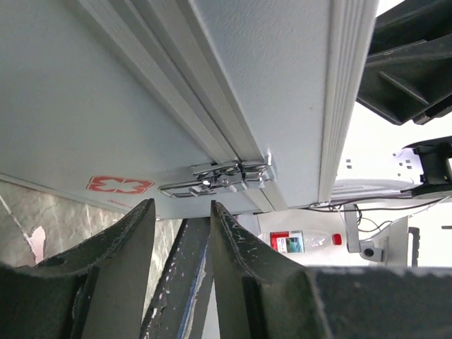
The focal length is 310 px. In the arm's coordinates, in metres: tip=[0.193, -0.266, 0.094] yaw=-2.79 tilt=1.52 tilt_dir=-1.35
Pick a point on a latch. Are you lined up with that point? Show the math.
Latch: at (233, 176)
Spot straight below the gripper: (45, 228)
Offset right in the image ≈ -0.008 m, ignoring height (the point only appears right of the landing spot because of the viewpoint)
Offset up in the image ≈ 0.007 m
Image right, in the arm's axes = (cos(yaw), sin(yaw)) = (cos(-2.79), sin(-2.79)) = (-0.939, -0.344)
Image up, in the arm's axes = (-sin(yaw), cos(yaw)) = (0.344, -0.939)
Move = offset right × image right + offset up × image up = -0.008 × (-0.939, -0.344) + 0.007 × (0.344, -0.939) = (0.010, -0.004) m
Goal = tip + move = (0.193, -0.266) + (0.010, -0.004) = (0.203, -0.270) m
Distance to move = √(0.010² + (-0.004)²) = 0.011 m
Lined up (within 0.02 m)? 0.011 < 0.02, so yes
